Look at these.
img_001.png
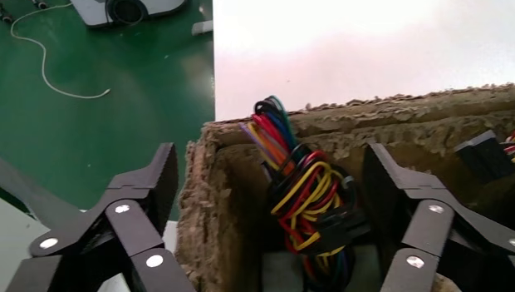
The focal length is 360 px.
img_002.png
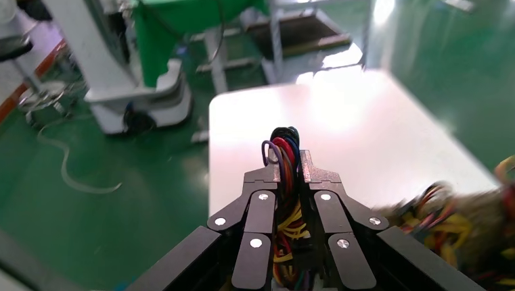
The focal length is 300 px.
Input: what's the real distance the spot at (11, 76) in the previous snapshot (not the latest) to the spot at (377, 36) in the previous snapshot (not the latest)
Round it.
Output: roughly 2.1 metres
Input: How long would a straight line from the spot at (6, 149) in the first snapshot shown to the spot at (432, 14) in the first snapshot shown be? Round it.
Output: That's roughly 1.8 metres.
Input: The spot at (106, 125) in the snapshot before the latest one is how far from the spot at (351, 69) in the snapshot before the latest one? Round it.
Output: Just about 1.3 metres.
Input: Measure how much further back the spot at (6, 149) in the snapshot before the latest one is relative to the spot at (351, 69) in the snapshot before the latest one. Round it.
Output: Just about 1.0 metres.
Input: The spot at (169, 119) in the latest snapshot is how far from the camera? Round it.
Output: Approximately 2.0 metres.
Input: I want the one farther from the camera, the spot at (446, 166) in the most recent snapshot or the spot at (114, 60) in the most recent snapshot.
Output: That's the spot at (114, 60) in the most recent snapshot.
